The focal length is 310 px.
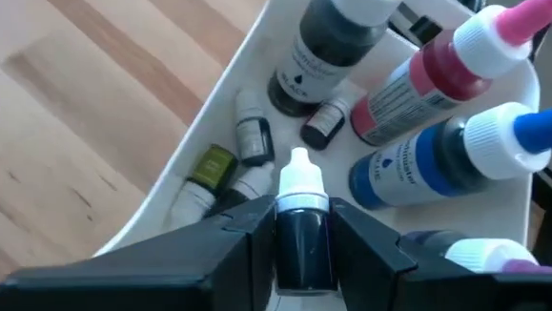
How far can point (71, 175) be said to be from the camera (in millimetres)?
153

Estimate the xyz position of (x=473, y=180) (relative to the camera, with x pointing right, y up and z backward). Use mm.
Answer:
(80, -10, -124)

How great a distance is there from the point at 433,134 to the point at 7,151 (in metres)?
0.199

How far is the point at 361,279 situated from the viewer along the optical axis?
7.4cm

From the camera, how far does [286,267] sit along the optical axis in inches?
3.48

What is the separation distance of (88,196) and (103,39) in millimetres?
91

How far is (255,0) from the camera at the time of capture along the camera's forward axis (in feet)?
0.712

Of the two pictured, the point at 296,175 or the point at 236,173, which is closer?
the point at 296,175

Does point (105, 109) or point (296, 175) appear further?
point (105, 109)

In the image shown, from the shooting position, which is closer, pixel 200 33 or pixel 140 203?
pixel 140 203

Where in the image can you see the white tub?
[214,97]

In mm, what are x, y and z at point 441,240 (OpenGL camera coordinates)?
(60, -31, -112)

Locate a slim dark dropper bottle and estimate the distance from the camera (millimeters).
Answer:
[300,213], 93 millimeters

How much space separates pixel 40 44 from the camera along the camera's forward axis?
0.545 feet

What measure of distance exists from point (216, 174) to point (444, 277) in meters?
0.125

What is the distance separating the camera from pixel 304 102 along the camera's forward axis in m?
0.173

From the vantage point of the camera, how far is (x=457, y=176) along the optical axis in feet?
0.412

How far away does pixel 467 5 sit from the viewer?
0.222 m
